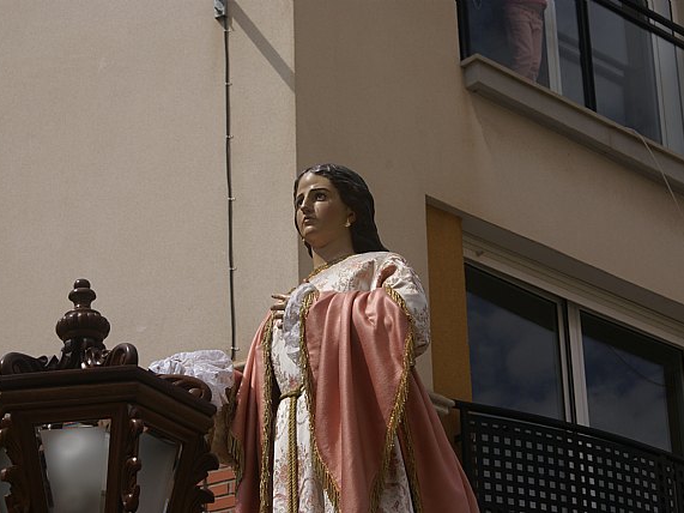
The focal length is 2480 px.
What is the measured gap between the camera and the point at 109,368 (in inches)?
254

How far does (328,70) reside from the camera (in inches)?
426

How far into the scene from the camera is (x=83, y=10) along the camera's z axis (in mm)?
11498

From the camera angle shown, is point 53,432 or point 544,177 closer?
point 53,432

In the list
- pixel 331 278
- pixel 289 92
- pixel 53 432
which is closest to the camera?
pixel 53 432

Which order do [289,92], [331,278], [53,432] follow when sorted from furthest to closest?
[289,92]
[331,278]
[53,432]

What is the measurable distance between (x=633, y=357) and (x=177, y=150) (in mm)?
3128

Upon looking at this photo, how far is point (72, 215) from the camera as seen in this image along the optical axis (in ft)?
35.8

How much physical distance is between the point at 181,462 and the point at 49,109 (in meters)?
5.02

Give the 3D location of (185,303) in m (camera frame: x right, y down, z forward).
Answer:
(-0.65, 0.20, 10.27)

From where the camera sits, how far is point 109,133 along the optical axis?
11.0m

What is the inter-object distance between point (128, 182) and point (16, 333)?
82 cm

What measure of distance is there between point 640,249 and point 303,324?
4528 mm

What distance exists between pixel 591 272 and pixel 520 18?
139cm

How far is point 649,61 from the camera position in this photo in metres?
13.7

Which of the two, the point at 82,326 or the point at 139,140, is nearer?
the point at 82,326

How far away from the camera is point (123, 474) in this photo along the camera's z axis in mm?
6248

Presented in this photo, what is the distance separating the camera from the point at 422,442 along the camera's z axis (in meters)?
8.33

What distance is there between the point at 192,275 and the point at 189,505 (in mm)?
3857

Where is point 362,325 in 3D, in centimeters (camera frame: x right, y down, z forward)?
(7, 23, 832)

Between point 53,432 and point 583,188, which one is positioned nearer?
point 53,432

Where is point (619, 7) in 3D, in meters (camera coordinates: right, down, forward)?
(1.52, -1.36, 13.56)

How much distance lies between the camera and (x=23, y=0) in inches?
464
